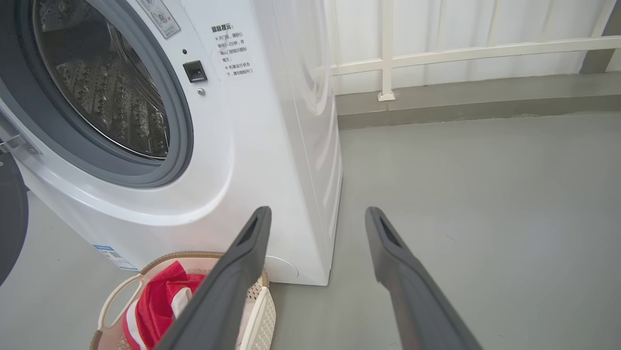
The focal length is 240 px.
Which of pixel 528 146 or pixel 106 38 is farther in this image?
pixel 528 146

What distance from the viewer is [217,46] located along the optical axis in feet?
0.801

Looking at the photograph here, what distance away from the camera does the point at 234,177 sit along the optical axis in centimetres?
35.6

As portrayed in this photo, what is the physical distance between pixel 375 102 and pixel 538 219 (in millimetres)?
762

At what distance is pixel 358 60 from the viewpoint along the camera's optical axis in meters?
1.116

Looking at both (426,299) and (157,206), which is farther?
(157,206)

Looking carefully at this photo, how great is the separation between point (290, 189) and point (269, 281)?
0.332 meters

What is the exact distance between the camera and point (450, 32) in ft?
3.324

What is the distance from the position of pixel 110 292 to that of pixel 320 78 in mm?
792

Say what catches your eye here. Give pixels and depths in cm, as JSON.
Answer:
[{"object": "white railing", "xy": [437, 56], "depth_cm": 102.7}]

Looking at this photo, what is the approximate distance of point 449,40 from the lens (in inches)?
40.57

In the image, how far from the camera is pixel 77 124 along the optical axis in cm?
44.7

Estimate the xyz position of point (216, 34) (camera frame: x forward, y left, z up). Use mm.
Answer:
(237, 95, 140)

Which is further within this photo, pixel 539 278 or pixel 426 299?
pixel 539 278

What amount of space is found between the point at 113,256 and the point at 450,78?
1525mm

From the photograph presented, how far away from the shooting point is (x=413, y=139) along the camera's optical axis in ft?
3.148

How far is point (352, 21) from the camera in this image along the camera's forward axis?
1.031 metres

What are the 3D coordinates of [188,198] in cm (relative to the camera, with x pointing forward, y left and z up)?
(43.5, 22.3, -4.6)
